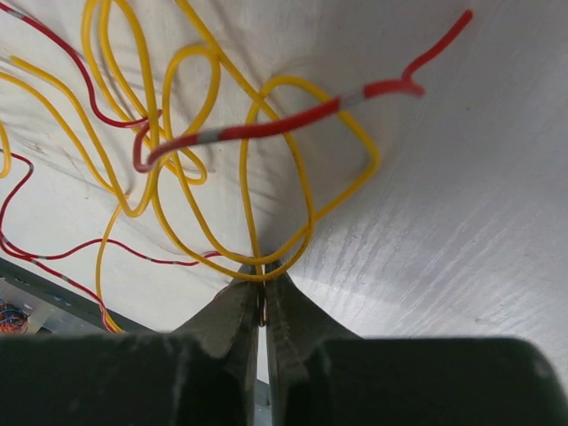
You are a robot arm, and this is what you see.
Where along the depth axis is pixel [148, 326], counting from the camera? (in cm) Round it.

About 34 cm.

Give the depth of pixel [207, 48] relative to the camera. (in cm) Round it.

About 9 cm.

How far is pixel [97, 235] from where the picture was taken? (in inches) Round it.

About 8 in.

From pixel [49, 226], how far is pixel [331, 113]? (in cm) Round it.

About 21 cm.

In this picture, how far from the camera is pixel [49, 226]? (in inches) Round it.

About 9 in.

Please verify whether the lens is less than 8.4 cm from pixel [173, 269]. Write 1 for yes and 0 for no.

0

